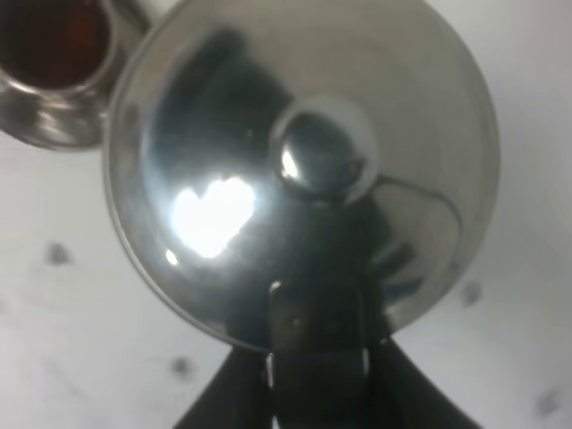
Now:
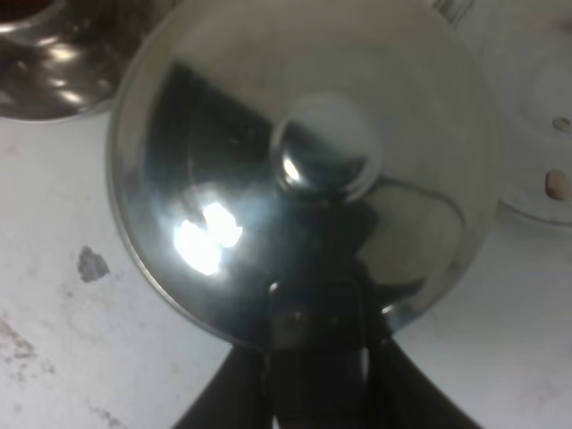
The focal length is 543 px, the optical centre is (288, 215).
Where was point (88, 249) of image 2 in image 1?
[59, 244]
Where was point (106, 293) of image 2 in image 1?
[66, 277]
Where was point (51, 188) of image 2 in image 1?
[36, 196]
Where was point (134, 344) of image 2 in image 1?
[81, 316]
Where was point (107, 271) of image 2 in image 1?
[69, 261]
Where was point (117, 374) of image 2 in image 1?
[65, 336]
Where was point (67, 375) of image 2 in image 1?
[27, 333]
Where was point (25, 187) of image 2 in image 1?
[17, 193]
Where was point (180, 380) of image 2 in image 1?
[111, 345]
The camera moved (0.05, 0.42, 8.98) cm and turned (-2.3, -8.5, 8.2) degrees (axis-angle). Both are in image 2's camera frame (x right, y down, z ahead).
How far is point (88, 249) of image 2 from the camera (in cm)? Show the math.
Match in image 1: (59, 244)
Lens distortion: small
With the camera's turn undone = (59, 244) rotated by (2.3, 8.5, -8.2) degrees = (154, 246)
Disparity in x = 154 - 88 = 66 px
Pixels from centre = 154 - 288 = -134 px
Depth = (focal length * move right - pixels from centre * move ahead) / disparity = (543 * 0.05 - (-134) * 8.98) / 66 = (27.15 - (-1203.32)) / 66 = 1230.47 / 66 = 18.6 cm
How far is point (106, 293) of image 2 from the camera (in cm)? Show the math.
Match in image 1: (66, 277)
Lens distortion: small
With the camera's turn undone = (66, 277) rotated by (2.3, 8.5, -8.2) degrees = (165, 277)
Disparity in x = 165 - 106 = 59 px
Pixels from centre = 165 - 288 = -123 px
Depth = (focal length * move right - pixels from centre * move ahead) / disparity = (543 * 0.05 - (-123) * 8.98) / 59 = (27.15 - (-1104.54)) / 59 = 1131.69 / 59 = 19.2 cm
